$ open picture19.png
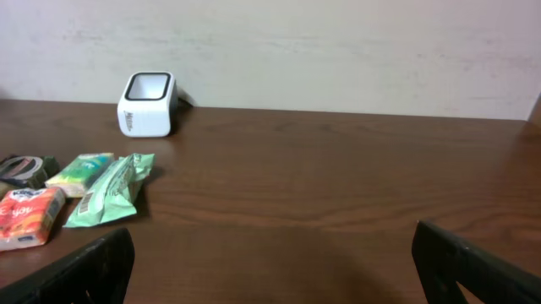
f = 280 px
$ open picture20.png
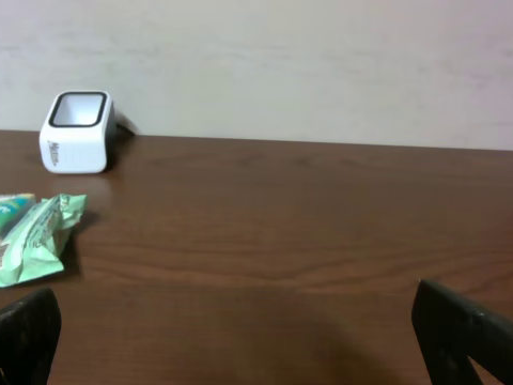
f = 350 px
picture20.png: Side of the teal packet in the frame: left.
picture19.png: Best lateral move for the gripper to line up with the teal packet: left.
